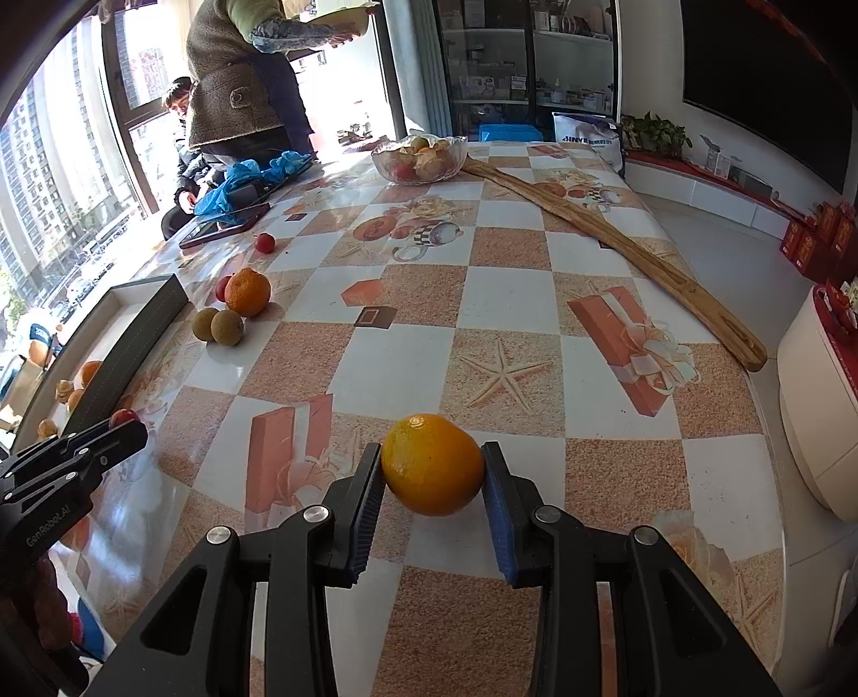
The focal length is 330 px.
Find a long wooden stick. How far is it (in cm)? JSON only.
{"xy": [665, 272], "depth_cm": 19.0}
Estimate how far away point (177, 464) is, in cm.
15.0
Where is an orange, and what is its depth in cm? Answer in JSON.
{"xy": [433, 468], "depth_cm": 9.7}
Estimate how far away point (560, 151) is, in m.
0.42
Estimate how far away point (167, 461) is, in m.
0.15
